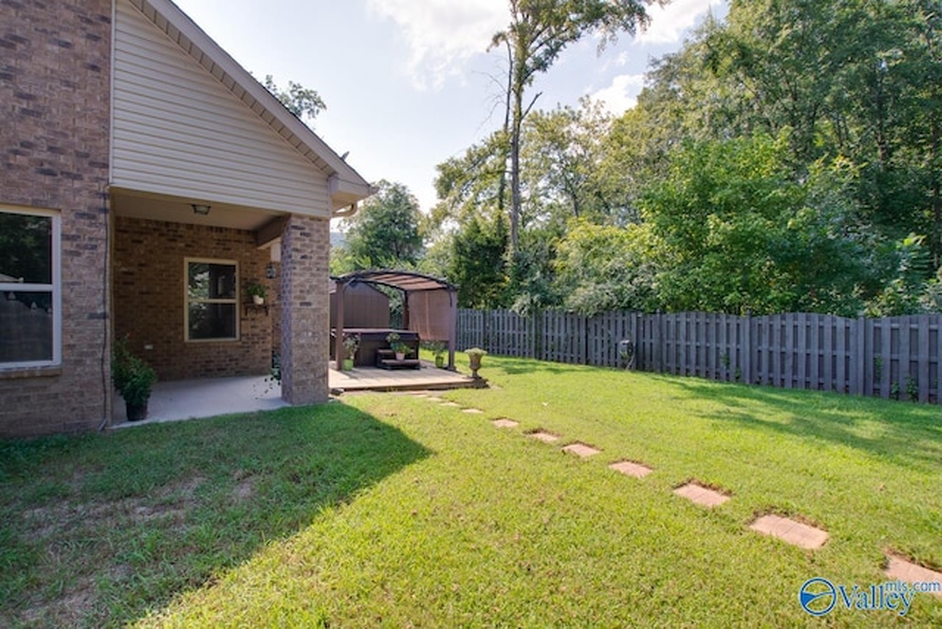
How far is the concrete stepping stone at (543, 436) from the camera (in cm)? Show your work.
Endpoints: (528, 432), (559, 441)
Physical size ≈ 36.5 cm
Apparent size = √((559 - 528)² + (441 - 432)²) = 32 px
Focal length ≈ 450 px
Depth = focal length × physical size / apparent size = 450 × 36.5 / 32 = 513.3 cm
